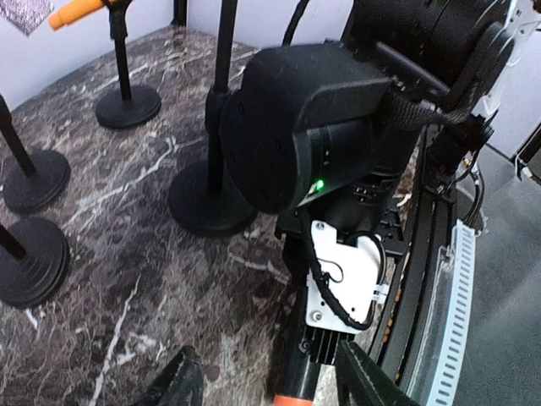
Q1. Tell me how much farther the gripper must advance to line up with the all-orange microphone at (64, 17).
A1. 27.0 cm

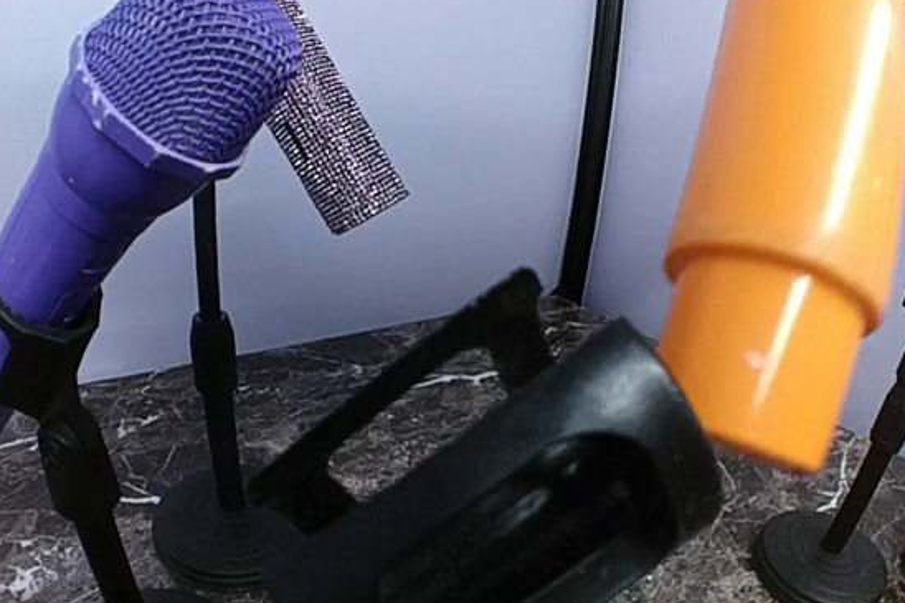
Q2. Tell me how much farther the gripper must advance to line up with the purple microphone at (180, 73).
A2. 4.0 cm

